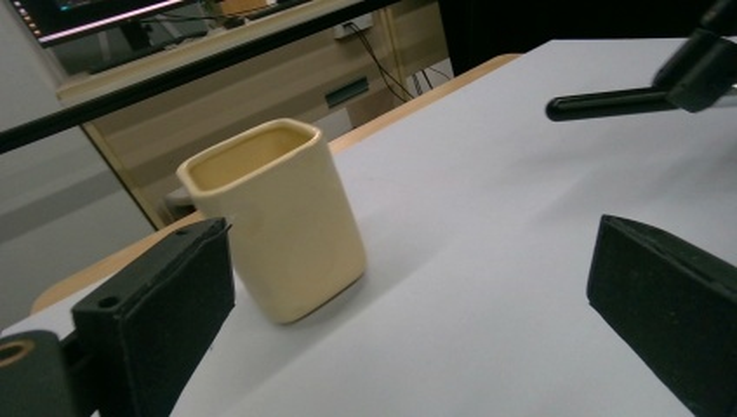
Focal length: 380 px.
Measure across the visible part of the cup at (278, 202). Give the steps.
True span ≈ 12.9 cm
Endpoints: (238, 135), (334, 294)
Span in pixels = √((334 − 238)² + (294 − 135)²) = 186 px
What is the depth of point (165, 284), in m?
0.07
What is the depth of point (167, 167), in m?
1.36
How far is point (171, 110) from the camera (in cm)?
130.3
